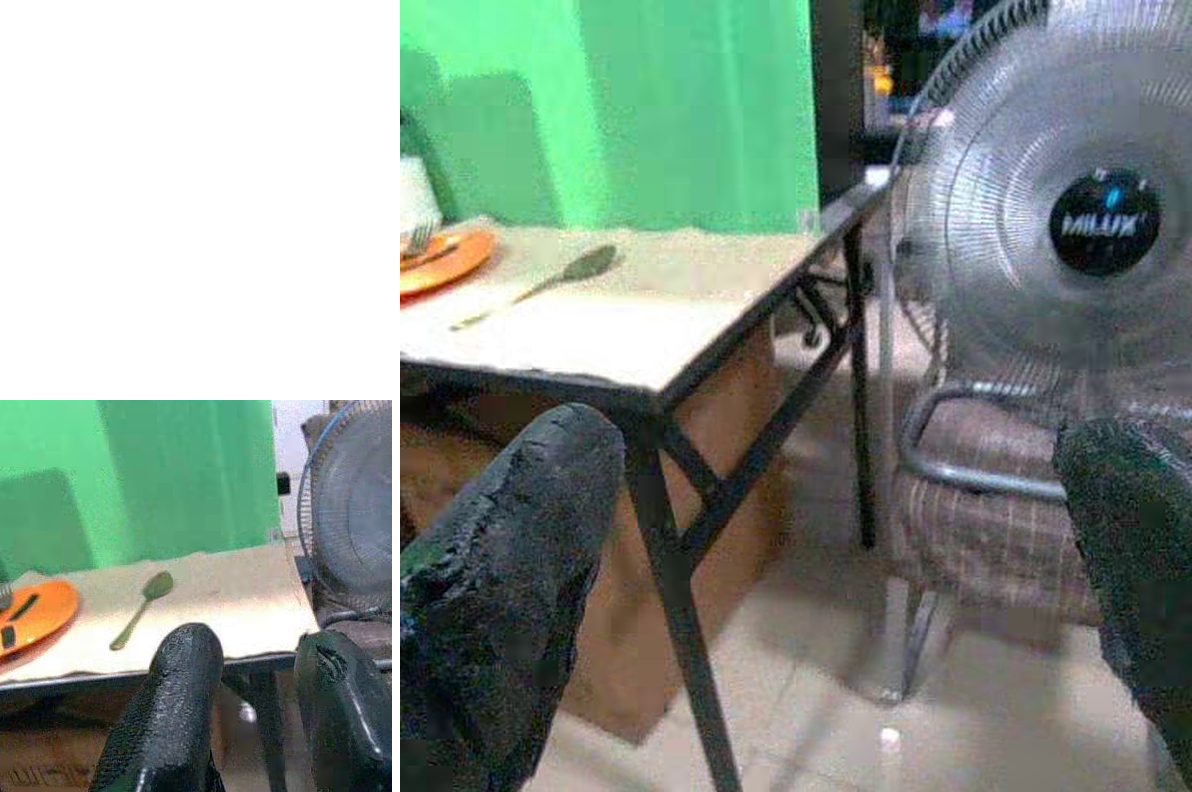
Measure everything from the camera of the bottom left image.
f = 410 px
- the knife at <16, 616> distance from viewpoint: 56.9 cm
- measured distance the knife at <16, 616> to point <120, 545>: 19.7 cm
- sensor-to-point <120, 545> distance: 67.9 cm
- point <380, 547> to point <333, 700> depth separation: 66.8 cm
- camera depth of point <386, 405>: 66.4 cm
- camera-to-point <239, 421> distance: 57.1 cm
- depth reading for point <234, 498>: 62.0 cm
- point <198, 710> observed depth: 6.8 cm
